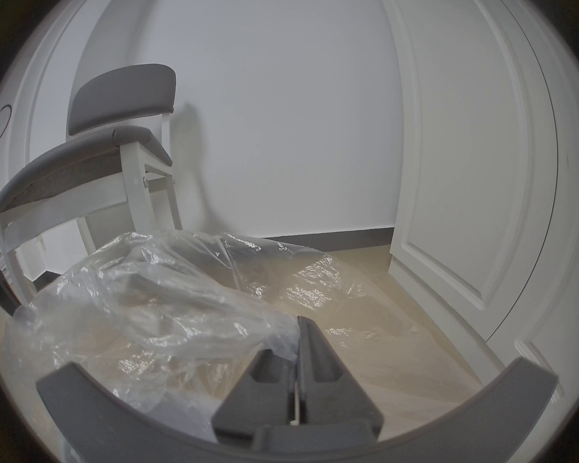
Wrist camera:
depth gap the surface at (402, 286) vs the surface at (423, 122) (millimeters) = 168
depth gap the surface at (194, 187) vs the surface at (265, 96) (millimeters) = 91
depth gap the surface at (342, 170) vs the surface at (417, 119) (millimeters) = 295
measured depth of the surface at (390, 187) (millimeters) = 637
the surface at (390, 187) to the surface at (402, 286) straight line (millimeters) = 429
the surface at (342, 170) to the surface at (265, 96) dist (millimeters) = 400
